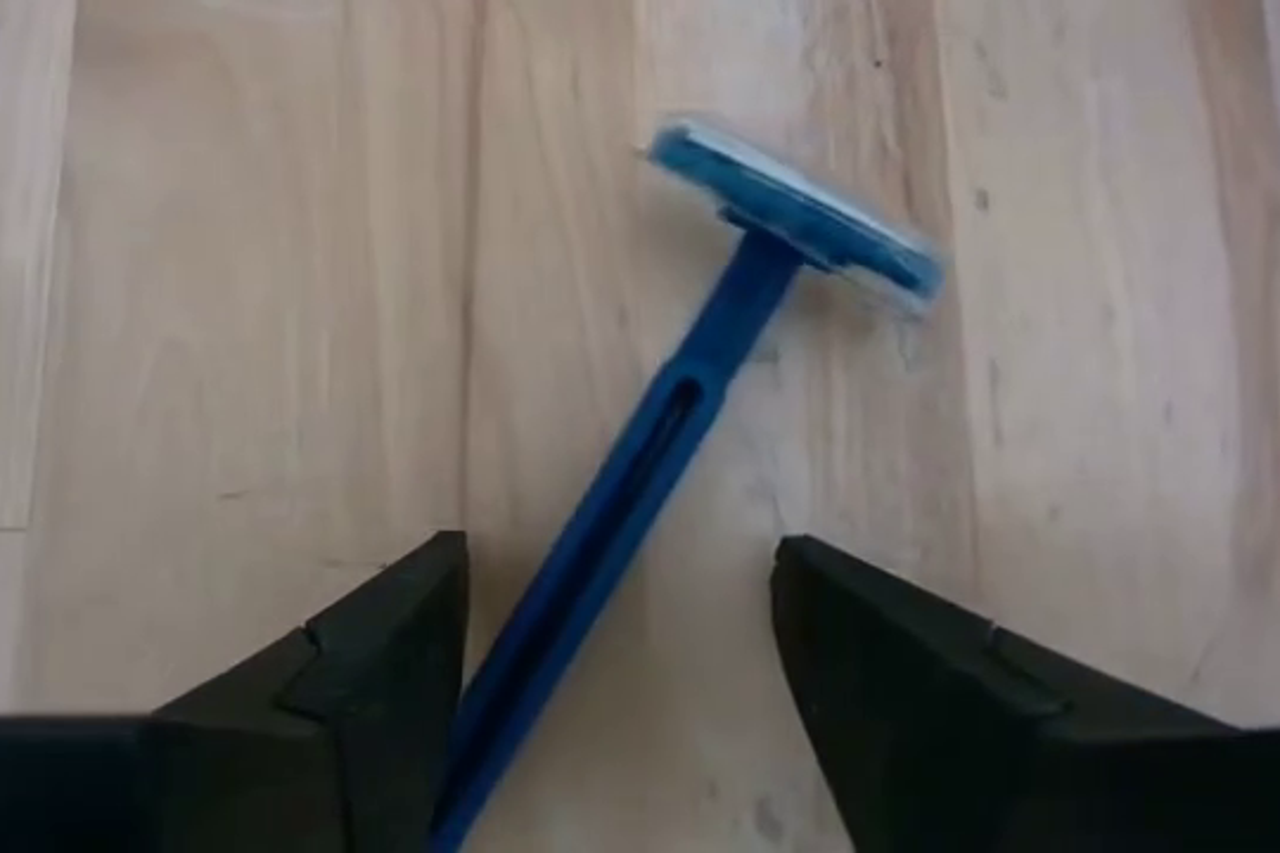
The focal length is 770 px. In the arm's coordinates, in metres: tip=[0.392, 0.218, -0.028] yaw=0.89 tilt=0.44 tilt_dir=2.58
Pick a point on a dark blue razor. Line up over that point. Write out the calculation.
Dark blue razor: at (681, 451)
Where the gripper would land: (615, 560)
Gap right in the image ≈ 0.009 m
Gap up in the image ≈ 0.015 m
Image right, in the arm's axes = (cos(yaw), sin(yaw)) = (cos(0.89), sin(0.89)) = (0.629, 0.777)
Image up, in the arm's axes = (-sin(yaw), cos(yaw)) = (-0.777, 0.629)
Move = gap right × image right + gap up × image up = 0.009 × (0.629, 0.777) + 0.015 × (-0.777, 0.629) = (-0.006, 0.016) m
Target = tip + move = (0.392, 0.218) + (-0.006, 0.016) = (0.386, 0.234) m
Distance to move = √((-0.006)² + 0.016²) = 0.017 m
Already lined up (within 0.02 m)? 0.017 < 0.02, so yes
